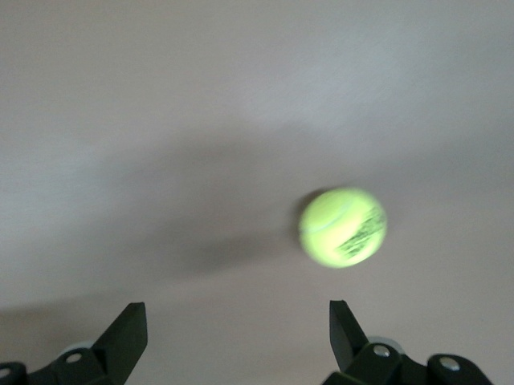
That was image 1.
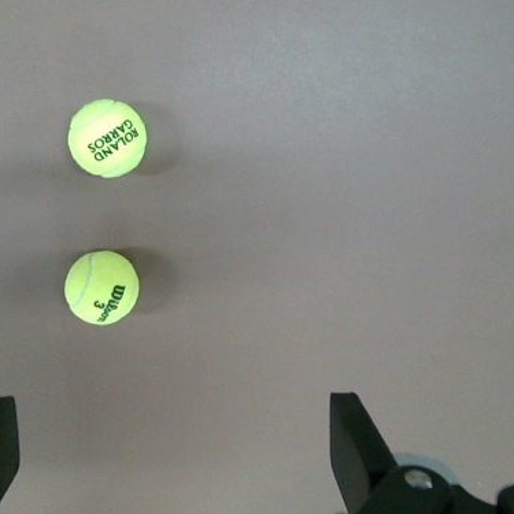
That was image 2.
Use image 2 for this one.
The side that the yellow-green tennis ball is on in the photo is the left.
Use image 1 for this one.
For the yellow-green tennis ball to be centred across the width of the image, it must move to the left.
